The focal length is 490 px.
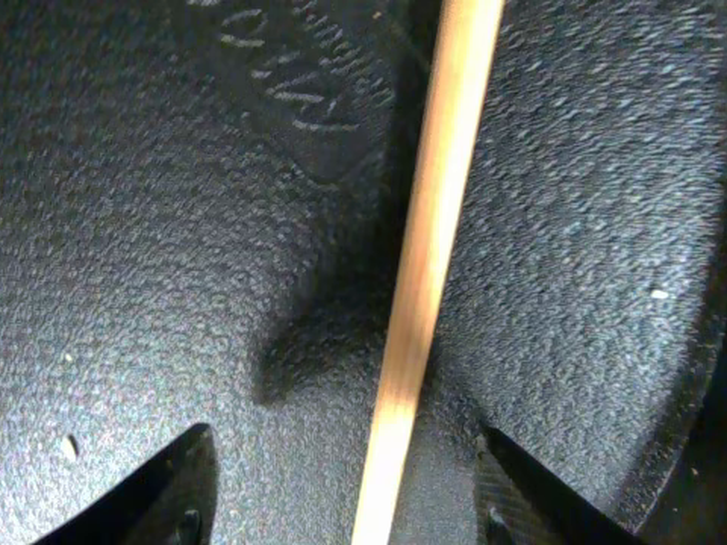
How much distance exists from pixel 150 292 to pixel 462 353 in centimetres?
6.4

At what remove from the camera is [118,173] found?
0.297ft

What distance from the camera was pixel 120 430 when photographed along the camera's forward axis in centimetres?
11.3

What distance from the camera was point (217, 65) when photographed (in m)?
0.082

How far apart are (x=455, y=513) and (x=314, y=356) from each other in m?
0.048

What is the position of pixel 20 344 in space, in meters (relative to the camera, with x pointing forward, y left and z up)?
(0.107, 0.078, -0.016)

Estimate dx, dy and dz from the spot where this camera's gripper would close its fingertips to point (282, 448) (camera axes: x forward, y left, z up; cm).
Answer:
(1.4, 1.3, -0.5)

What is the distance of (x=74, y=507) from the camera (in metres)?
0.124

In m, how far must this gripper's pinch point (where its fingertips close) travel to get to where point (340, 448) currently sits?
0.012

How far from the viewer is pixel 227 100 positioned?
3.30 inches

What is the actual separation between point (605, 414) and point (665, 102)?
0.056 meters

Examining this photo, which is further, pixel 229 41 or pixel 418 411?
pixel 418 411

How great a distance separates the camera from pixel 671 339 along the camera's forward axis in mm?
89

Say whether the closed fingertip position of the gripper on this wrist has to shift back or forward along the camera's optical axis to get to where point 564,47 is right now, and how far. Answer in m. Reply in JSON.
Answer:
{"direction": "back", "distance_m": 0.020}

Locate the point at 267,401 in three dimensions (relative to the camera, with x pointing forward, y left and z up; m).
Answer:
(0.105, 0.021, -0.028)

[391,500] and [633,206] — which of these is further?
[391,500]

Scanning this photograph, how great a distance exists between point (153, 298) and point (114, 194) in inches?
0.88

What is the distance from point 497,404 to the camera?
0.098 metres

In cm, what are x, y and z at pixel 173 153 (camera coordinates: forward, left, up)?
(8.8, 3.5, 2.2)

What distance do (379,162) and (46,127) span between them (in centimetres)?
6.3

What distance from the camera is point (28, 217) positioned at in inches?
3.78

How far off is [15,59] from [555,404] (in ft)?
0.391

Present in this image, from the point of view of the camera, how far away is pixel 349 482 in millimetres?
109

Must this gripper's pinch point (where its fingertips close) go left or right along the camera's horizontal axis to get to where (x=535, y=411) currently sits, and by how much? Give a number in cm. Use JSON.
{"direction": "right", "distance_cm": 3.9}

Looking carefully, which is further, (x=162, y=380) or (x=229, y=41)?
(x=162, y=380)
